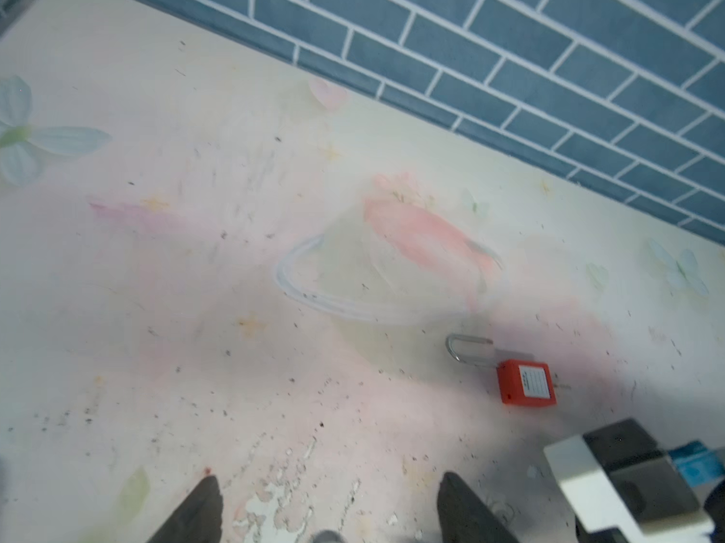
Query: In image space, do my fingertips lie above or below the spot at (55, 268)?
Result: Below.
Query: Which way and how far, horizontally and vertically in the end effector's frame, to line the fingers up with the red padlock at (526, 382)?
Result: 19.5 cm right, 11.6 cm down.
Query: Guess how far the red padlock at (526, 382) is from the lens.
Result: 31.1 cm.
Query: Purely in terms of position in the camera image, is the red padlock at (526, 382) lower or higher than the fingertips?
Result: Higher.
